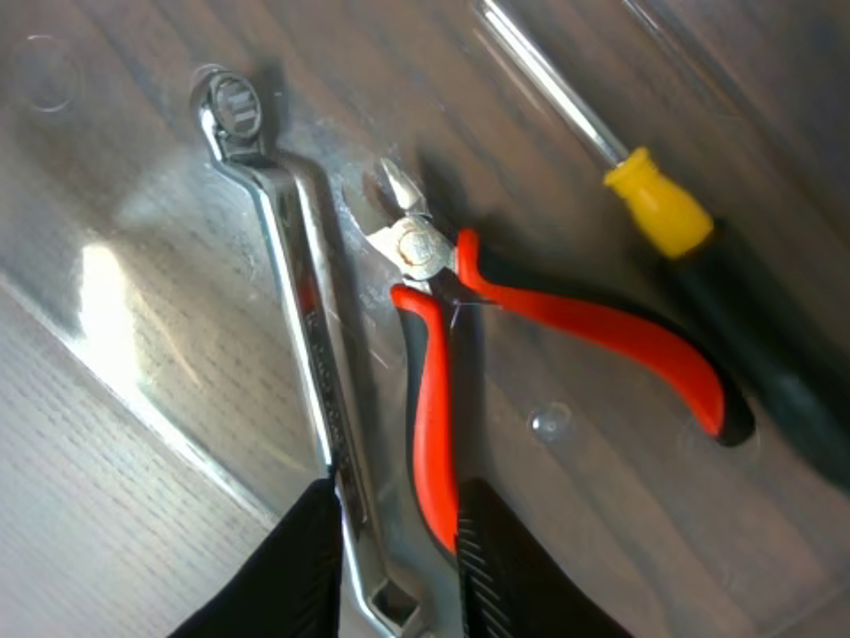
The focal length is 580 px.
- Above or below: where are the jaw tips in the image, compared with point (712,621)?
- above
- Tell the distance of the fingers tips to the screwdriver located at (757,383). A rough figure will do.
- about 9 cm
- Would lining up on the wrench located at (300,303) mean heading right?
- nope
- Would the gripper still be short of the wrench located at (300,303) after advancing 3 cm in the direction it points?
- yep
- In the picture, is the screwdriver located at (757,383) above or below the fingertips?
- above
